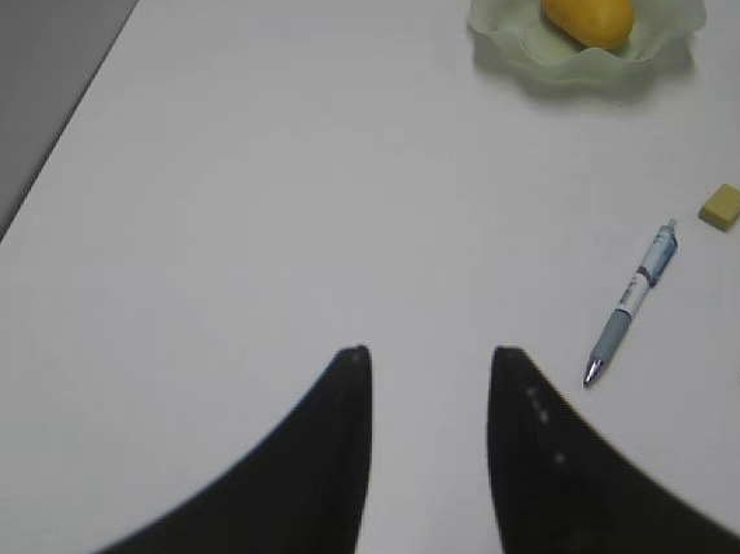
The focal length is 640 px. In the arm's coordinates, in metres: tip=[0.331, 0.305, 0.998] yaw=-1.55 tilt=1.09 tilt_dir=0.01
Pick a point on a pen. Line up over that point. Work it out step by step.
Pen: pixel (633, 303)
Spot straight below the gripper: below the picture
Gap right in the picture ≈ 0.139 m
Gap up in the picture ≈ 0.174 m
Picture right, in the arm's axes = (cos(yaw), sin(yaw)) = (cos(-1.55), sin(-1.55)) = (0.021, -1.000)
Picture up, in the arm's axes = (-sin(yaw), cos(yaw)) = (1.000, 0.021)
Move = gap right · picture right + gap up · picture up = 0.139 · (0.021, -1.000) + 0.174 · (1.000, 0.021) = (0.177, -0.135) m
Goal = tip + move = (0.331, 0.305) + (0.177, -0.135) = (0.508, 0.170) m
Distance to move = √(0.177² + (-0.135)²) = 0.223 m
Lined up before the move (within 0.02 m)? 0.223 ≥ 0.02, so no
